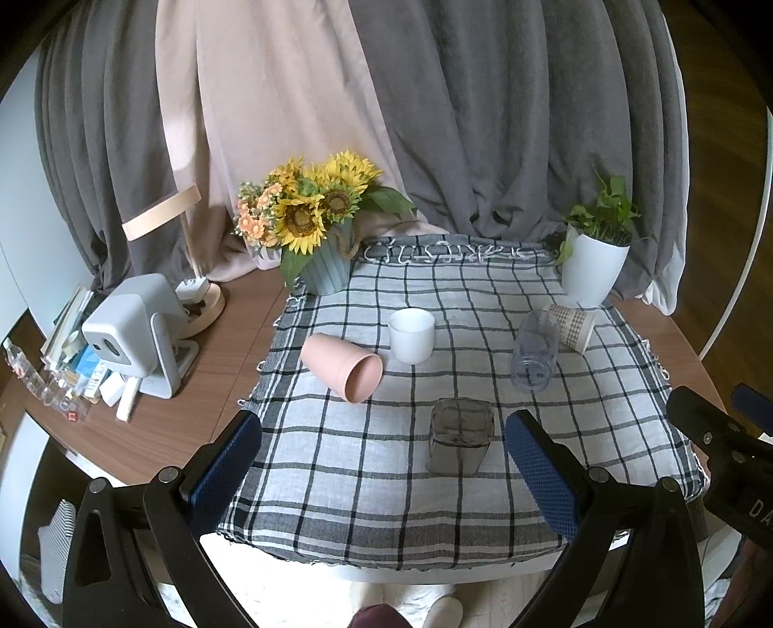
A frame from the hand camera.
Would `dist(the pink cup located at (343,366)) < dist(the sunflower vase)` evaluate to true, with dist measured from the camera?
Yes.

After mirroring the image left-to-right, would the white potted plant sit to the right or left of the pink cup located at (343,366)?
Left.

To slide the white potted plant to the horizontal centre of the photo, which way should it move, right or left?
Left.

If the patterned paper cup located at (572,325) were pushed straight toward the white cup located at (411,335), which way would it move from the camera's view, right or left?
Left.

